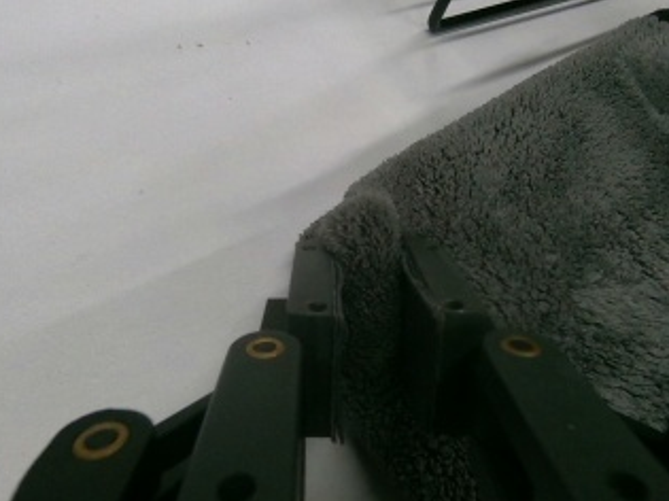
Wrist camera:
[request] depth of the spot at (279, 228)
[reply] 0.120 m
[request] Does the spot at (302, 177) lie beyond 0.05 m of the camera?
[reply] yes
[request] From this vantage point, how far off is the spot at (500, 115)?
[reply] 0.110 m
